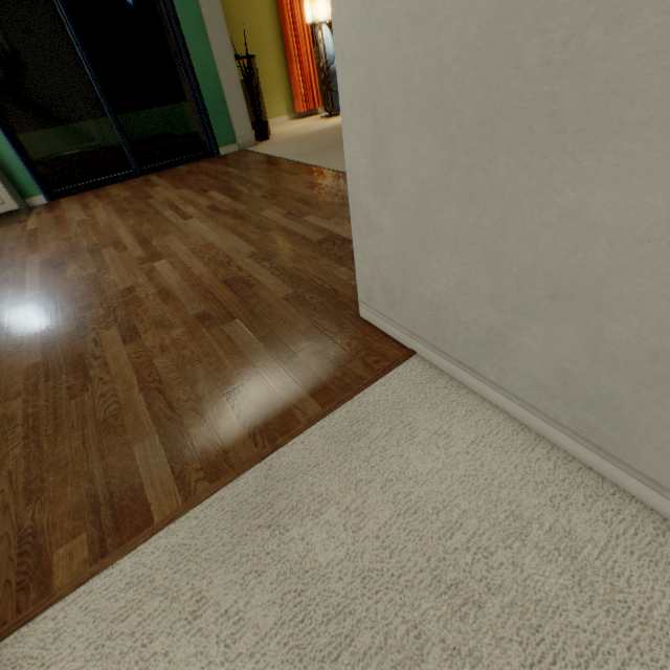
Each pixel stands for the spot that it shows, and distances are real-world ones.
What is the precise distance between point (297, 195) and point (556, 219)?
2.38m

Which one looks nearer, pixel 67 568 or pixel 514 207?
pixel 514 207

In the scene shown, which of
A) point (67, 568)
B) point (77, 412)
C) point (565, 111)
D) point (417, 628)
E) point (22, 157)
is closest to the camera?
point (565, 111)

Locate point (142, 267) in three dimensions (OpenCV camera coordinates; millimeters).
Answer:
(-1161, -408, 2025)

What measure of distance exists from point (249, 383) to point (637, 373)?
1.03 metres

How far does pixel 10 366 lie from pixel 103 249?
1.18 m

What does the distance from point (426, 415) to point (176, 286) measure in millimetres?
1462

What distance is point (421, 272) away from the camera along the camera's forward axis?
98cm

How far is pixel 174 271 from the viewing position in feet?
6.33

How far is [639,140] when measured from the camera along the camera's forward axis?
484 mm

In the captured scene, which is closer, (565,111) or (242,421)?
(565,111)

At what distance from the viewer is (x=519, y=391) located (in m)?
0.89

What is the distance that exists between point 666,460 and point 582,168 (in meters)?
0.59

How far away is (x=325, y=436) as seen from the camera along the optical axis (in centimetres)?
98

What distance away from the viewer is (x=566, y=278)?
25.8 inches

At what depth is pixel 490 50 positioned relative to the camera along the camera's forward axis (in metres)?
0.58

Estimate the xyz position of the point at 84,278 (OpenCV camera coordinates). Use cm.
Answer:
(-150, -34, 200)

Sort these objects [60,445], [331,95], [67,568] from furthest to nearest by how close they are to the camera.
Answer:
[331,95] → [60,445] → [67,568]

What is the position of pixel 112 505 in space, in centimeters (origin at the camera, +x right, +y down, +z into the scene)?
(-60, 46, 90)

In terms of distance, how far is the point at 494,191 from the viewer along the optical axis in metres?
0.69

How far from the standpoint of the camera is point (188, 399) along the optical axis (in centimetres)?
116

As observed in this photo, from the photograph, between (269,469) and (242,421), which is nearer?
(269,469)

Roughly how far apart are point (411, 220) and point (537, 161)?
0.35 m
